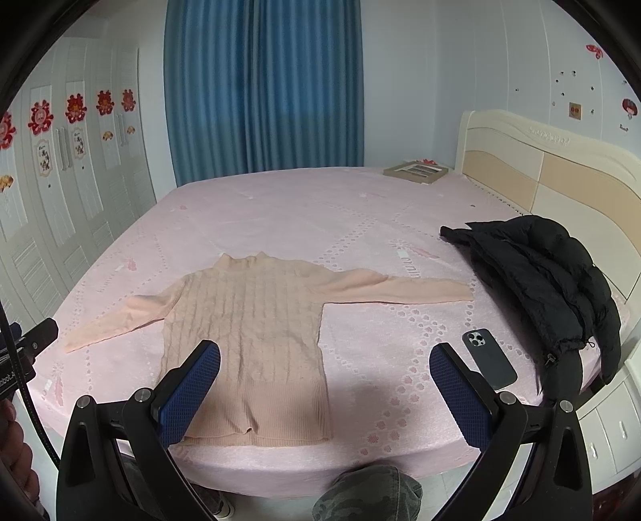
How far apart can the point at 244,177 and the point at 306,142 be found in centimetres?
84.6

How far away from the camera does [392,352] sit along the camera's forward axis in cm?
44.2

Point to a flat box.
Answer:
(417, 172)

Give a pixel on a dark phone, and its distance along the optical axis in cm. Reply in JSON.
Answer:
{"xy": [488, 359], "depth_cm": 39.1}

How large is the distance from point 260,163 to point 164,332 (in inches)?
78.13

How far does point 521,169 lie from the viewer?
1.010 m

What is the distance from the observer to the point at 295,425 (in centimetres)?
32.8

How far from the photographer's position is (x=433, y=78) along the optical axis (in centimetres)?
166.9

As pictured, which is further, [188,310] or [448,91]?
[448,91]

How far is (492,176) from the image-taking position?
4.226ft

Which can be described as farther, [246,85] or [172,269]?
[246,85]

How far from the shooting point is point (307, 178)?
1.426m

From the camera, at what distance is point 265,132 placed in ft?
6.321

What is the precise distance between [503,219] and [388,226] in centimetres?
67.7

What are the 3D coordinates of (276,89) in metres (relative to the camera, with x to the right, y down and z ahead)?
(-0.423, -1.618, 1.711)

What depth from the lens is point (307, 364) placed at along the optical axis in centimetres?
42.2

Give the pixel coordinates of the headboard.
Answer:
(540, 168)

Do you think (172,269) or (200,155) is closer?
(172,269)

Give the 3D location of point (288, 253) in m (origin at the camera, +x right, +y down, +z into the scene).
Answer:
(-0.108, -0.058, 0.731)

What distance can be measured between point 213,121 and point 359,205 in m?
1.785

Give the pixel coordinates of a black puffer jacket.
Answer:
(553, 289)
